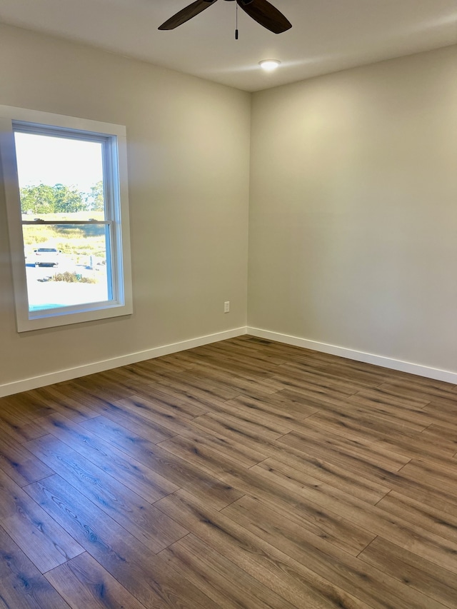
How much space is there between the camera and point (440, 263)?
363 centimetres

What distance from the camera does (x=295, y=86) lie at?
438cm

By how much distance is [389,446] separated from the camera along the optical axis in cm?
268

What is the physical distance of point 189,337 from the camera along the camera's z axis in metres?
4.64

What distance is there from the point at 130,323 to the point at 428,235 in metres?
2.74

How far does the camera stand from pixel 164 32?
310 cm

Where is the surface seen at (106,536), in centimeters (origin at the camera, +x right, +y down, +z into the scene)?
(-53, 101, 190)

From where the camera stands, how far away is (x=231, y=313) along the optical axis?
5.07m

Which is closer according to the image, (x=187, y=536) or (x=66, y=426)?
(x=187, y=536)

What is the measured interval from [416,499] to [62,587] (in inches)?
65.3

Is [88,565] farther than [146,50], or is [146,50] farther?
[146,50]

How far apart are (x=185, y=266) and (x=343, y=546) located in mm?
3107

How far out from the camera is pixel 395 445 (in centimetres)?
269

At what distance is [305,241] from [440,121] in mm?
1610

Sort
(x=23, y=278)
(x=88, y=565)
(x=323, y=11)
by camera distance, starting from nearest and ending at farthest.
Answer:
(x=88, y=565)
(x=323, y=11)
(x=23, y=278)

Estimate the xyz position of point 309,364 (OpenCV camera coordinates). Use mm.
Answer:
(778, 576, 4176)

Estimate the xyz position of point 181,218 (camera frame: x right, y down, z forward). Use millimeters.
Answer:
(-466, -854, 4336)

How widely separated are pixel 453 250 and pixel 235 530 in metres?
2.82

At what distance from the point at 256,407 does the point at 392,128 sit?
8.66ft

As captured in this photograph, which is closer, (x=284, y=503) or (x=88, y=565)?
(x=88, y=565)

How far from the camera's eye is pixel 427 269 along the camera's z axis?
3.71 metres

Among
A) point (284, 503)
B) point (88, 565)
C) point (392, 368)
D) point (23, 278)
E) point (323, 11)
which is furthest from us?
point (392, 368)

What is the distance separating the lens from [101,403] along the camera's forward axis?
10.7 ft
